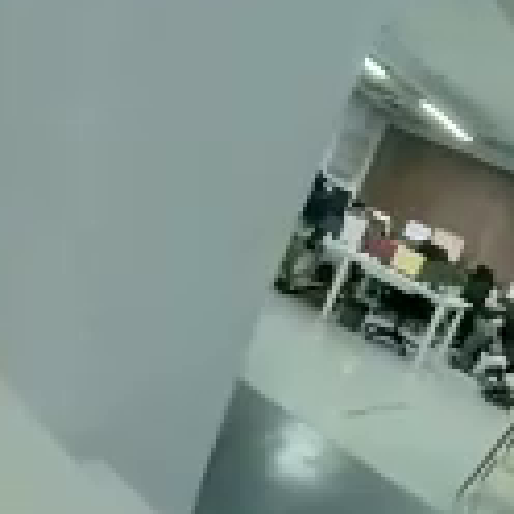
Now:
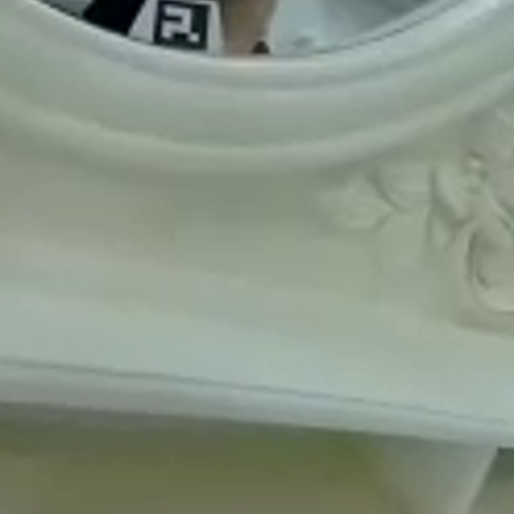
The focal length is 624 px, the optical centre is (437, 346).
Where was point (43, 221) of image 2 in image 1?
out of view
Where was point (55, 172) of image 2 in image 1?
out of view
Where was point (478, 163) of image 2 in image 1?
out of view
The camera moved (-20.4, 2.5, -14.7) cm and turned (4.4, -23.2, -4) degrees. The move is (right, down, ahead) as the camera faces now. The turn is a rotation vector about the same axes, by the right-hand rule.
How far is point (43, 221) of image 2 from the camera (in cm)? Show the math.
Same point in image 1: out of view, so can't triangulate
Estimated depth ≈ 23.8 cm
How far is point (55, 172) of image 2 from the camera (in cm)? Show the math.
Same point in image 1: out of view, so can't triangulate
Estimated depth ≈ 23.2 cm
